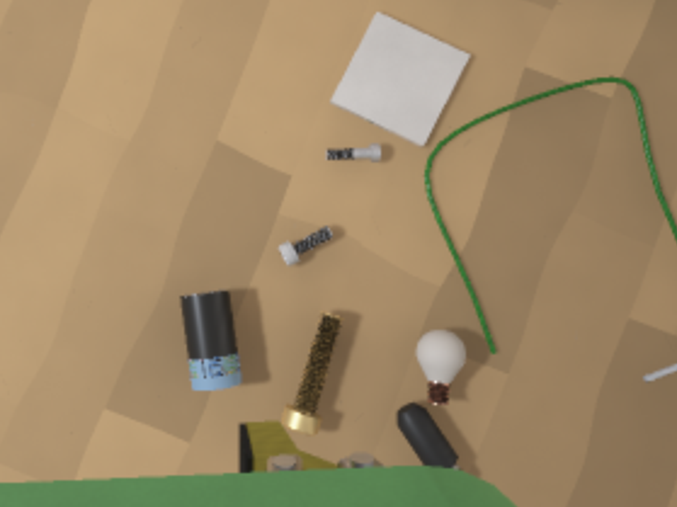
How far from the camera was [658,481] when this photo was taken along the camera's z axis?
0.509 meters

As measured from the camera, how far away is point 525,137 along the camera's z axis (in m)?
0.502

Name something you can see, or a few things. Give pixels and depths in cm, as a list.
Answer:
- bulb (440, 362): 46.4 cm
- battery (209, 340): 44.3 cm
- tile (399, 78): 48.7 cm
- plug (425, 437): 47.0 cm
- bolt (314, 379): 46.6 cm

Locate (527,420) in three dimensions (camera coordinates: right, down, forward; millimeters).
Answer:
(117, 108, 500)

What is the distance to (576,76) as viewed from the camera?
19.96 inches

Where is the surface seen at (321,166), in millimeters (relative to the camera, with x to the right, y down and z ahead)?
(-14, -60, 486)

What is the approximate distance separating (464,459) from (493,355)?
0.232 feet

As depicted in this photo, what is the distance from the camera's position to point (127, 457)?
467 mm

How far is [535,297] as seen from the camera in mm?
502

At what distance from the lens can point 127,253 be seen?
469 mm

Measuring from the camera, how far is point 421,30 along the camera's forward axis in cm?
49.5

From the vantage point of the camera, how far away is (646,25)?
1.682ft
